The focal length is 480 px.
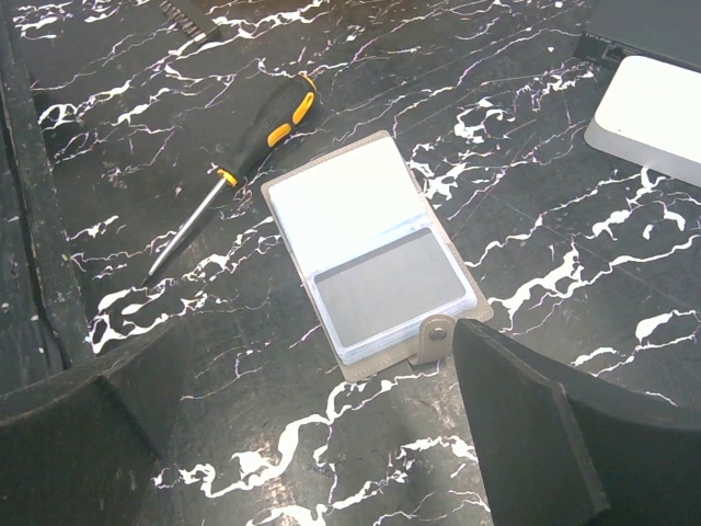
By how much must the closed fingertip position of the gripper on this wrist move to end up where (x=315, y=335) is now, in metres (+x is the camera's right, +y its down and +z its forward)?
(-0.014, 0.028, 0.167)

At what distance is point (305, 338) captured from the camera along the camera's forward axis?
31.6 centimetres

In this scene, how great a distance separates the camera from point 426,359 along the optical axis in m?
0.28

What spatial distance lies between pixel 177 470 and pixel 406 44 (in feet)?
1.21

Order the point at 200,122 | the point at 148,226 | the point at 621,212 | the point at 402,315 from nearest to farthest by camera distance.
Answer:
the point at 402,315, the point at 621,212, the point at 148,226, the point at 200,122

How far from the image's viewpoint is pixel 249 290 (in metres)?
0.33

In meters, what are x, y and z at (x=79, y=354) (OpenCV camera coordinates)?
(-0.195, 0.066, 0.329)

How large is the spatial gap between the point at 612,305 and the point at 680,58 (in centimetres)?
18.5

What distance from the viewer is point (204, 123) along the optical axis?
1.288 ft

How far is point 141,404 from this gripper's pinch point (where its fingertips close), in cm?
5.9

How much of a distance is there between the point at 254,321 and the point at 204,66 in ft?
0.80

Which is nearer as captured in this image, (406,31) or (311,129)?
(311,129)

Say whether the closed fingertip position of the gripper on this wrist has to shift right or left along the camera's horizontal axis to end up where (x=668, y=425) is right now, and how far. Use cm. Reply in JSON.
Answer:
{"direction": "right", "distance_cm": 4.8}

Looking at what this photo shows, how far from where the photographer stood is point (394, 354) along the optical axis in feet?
0.98

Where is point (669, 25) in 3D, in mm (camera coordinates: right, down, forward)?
(229, -171, 352)

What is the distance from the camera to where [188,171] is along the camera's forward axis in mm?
376

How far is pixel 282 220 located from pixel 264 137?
7.3cm

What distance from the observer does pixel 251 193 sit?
1.188ft

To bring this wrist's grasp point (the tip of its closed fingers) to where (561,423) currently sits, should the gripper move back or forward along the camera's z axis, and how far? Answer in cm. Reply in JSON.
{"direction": "back", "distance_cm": 6.6}

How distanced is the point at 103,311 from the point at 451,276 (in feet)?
0.81

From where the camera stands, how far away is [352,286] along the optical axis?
311 millimetres

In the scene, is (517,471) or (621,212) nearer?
(517,471)

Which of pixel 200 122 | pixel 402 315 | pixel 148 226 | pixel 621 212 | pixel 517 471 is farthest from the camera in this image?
pixel 200 122

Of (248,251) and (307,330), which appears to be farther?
(248,251)

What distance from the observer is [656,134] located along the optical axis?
32.4 cm

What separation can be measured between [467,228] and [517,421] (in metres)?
0.24

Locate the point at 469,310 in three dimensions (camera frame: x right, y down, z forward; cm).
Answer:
(7.6, 3.1, 30.8)
